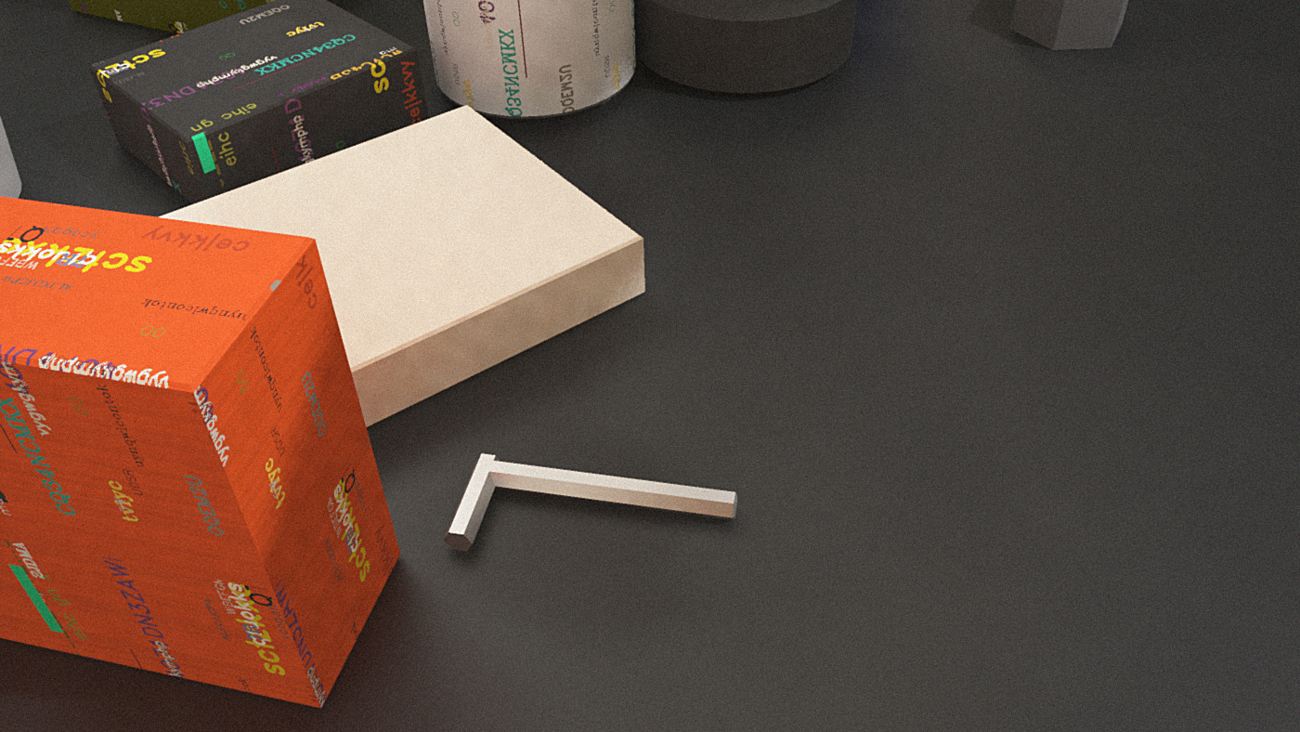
The spot at (437, 673) — depth? Roughly is fine. Spell it out. Answer: Nine inches.
Hey, which is nearer the camera, the box @ (259, 95) or the hex key @ (577, 489)? Answer: The hex key.
What's the camera depth reading for the spot at (823, 473)? Roughly is fine. Spell it out. Answer: Eleven inches.
Nearer to camera: the spot at (181, 731), or the spot at (168, 8)? Answer: The spot at (181, 731).
how about the spot at (243, 644), is it farther than 5 inches from the camera
(Y/N) Answer: Y.
Is the spot at (513, 438) more than 30 inches from where the picture was taken? (Y/N) Answer: N.
